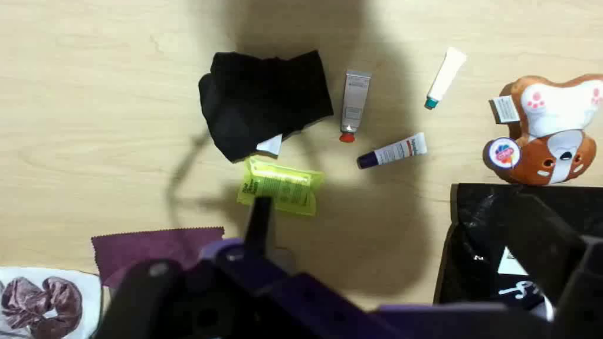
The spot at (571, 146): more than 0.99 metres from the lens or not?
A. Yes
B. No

B

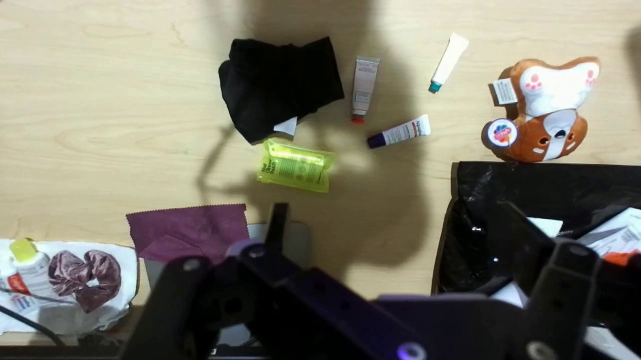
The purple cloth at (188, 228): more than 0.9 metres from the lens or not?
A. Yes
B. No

B

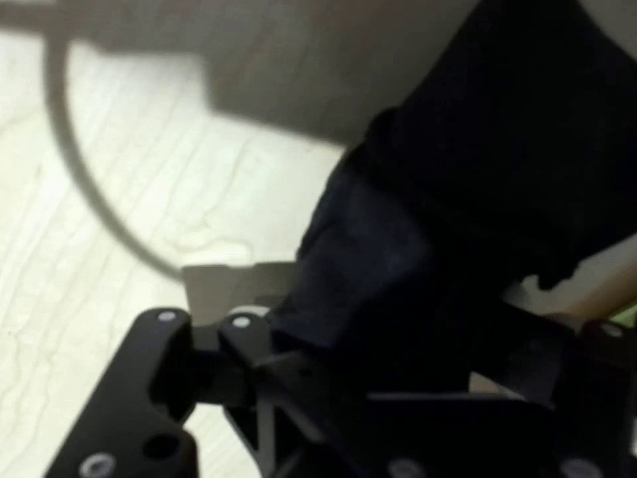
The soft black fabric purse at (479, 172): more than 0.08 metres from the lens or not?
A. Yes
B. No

A

